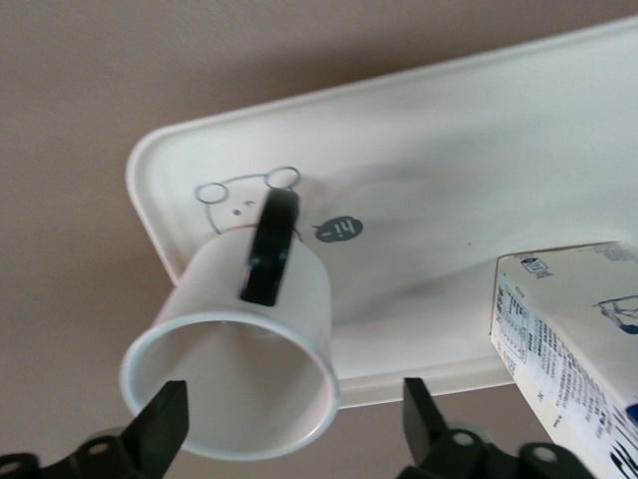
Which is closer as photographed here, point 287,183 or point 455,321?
point 287,183

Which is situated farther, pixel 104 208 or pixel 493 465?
pixel 104 208

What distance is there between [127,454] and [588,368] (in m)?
0.176

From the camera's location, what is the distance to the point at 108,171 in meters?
0.212

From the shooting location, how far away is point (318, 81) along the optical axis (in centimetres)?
18.9

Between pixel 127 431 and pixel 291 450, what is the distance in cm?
10.1

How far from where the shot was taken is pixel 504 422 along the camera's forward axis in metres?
0.311

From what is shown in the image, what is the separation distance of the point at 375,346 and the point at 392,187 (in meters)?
0.118

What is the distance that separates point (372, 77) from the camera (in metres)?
0.188

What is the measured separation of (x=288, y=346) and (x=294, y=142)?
12.5 cm

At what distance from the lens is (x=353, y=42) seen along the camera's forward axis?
0.593 feet

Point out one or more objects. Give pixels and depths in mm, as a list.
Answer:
- cup (238,350): 241 mm
- bunny drawing (244,195): 216 mm

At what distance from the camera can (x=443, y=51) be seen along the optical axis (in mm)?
182

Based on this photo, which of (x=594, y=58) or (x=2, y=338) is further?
(x=2, y=338)

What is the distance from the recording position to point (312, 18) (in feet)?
0.577

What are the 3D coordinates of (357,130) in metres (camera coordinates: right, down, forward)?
(0.018, -0.058, 0.198)

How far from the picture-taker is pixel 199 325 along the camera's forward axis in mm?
232

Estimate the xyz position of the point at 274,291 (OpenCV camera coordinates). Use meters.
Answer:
(-0.019, 0.020, 0.158)
